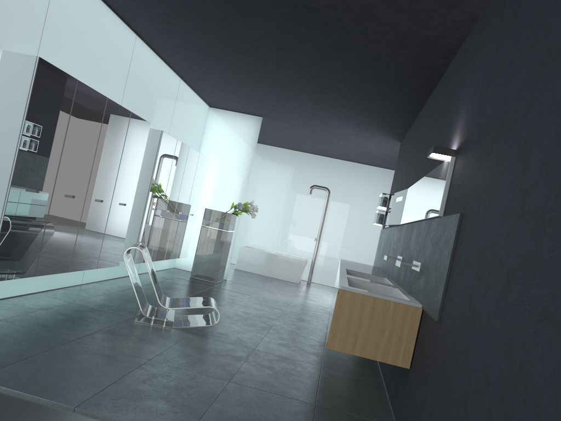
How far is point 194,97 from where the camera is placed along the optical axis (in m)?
10.0

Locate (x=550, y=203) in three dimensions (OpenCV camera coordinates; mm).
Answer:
(1124, -75, 2019)

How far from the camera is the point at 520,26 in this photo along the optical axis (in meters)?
3.07

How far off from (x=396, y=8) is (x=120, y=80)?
13.5 ft

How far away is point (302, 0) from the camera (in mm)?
4984

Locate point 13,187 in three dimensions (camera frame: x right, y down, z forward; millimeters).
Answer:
(-2575, -327, 4684)

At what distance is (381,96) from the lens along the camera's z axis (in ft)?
25.0

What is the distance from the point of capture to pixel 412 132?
8470mm

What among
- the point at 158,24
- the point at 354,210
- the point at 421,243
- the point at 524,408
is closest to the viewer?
the point at 524,408

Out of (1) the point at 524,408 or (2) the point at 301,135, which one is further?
(2) the point at 301,135

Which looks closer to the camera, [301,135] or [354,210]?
[301,135]

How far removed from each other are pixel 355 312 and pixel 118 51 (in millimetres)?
4990

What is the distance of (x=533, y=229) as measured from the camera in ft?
7.02

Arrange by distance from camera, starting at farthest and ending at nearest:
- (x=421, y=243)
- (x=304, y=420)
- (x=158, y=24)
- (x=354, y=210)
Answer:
(x=354, y=210)
(x=158, y=24)
(x=421, y=243)
(x=304, y=420)

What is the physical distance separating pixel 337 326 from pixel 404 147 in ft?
20.1

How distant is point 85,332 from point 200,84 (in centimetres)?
579

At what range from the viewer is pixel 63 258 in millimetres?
5815

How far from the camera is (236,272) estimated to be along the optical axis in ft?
42.5

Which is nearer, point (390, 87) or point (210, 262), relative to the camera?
point (390, 87)

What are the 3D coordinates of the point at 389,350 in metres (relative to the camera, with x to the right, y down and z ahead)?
(0.94, 1.11, 4.18)

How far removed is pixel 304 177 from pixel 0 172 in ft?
34.8

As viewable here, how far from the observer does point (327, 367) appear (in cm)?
564

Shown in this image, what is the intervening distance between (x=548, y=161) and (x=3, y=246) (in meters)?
4.68
